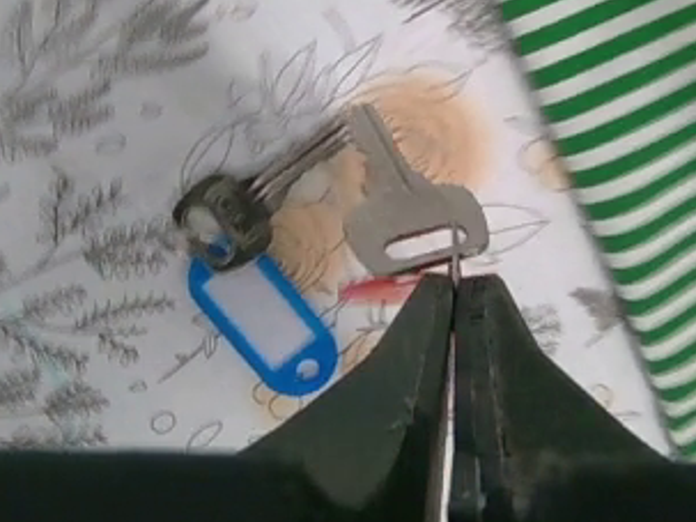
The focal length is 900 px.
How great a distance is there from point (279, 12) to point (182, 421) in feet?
0.36

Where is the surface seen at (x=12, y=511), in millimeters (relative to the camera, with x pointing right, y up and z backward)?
(-12, -9, -35)

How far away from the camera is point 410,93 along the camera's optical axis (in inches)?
9.13

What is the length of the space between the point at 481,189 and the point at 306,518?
20.6 cm

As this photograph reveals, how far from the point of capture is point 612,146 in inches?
8.88

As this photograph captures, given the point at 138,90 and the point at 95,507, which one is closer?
the point at 95,507

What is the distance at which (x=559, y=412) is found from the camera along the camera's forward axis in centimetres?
8.7

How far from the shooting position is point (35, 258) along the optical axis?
23.9 cm

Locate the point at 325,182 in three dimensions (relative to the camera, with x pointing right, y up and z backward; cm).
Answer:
(-0.5, 2.1, -23.7)

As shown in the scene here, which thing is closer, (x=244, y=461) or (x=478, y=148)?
(x=244, y=461)

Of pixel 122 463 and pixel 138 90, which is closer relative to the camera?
pixel 122 463

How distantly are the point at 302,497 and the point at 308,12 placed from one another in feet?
0.67

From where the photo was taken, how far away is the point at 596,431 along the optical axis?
8.2 centimetres

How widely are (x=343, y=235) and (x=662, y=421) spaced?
108 mm

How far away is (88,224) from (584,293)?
133 mm

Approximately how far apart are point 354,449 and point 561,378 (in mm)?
29

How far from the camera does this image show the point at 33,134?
0.760 ft

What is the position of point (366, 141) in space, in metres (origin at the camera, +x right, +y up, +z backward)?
(0.005, 0.031, -0.234)

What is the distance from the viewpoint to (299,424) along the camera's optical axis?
0.09 m

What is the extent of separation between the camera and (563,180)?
0.783 feet

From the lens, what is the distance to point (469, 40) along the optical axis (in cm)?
22.9
